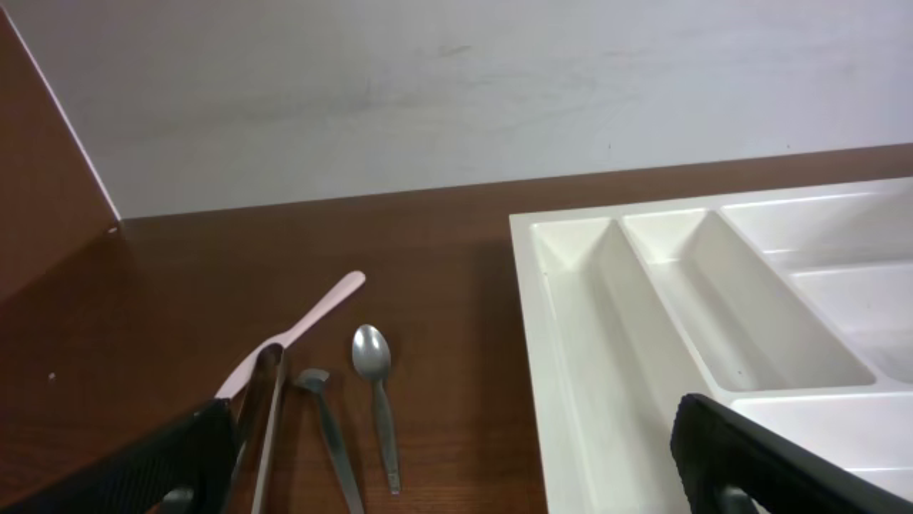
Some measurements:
Prompt: what's the side-to-side gap from the fingers to the spoon near x=368, y=343
No need to be exact.
Response: Left by 64 mm

Prompt: Is the gripper going to be short of the spoon near x=368, y=343 even after moving 250 mm in the direction it points? Answer yes or no.
Response: No

Prompt: How far must I translate sideways so my jaws align with the white tray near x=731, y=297? No need to be exact.
Response: Right by 213 mm

Prompt: How much approach distance remains between the fingertips and the white tray? No need to be exact.
Response: ~239 mm

